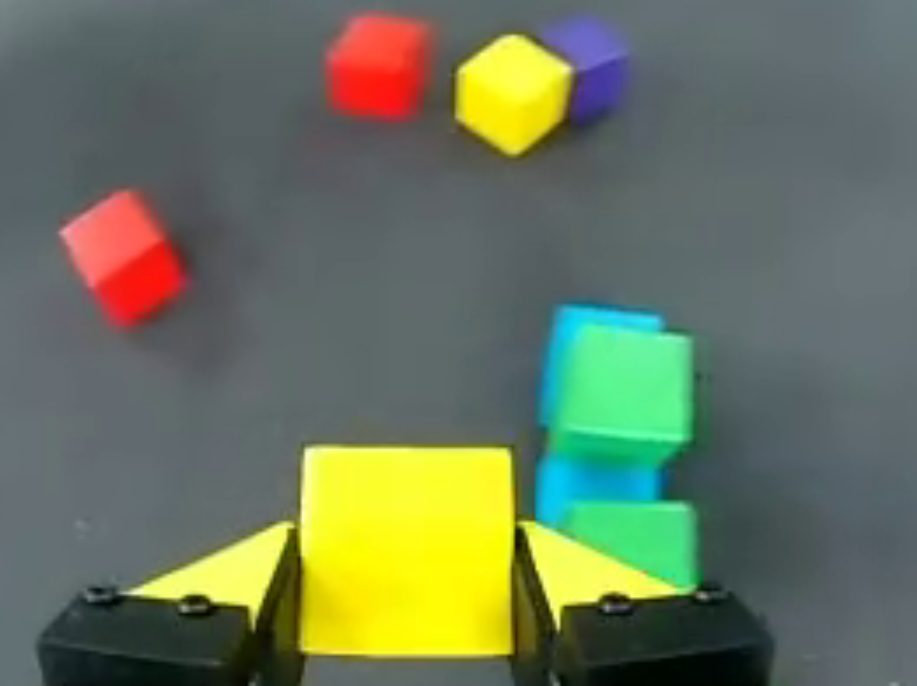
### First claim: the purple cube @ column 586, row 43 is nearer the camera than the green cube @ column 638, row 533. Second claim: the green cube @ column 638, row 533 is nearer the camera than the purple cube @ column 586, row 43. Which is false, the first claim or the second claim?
The first claim.

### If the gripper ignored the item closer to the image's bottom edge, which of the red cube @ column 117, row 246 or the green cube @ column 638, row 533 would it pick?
The red cube.

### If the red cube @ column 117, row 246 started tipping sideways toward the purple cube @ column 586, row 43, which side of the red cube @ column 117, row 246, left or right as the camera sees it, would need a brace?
Right.

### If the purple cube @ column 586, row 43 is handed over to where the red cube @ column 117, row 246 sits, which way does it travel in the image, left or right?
Left.

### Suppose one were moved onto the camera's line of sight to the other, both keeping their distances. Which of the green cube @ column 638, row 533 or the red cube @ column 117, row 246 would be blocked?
The red cube.

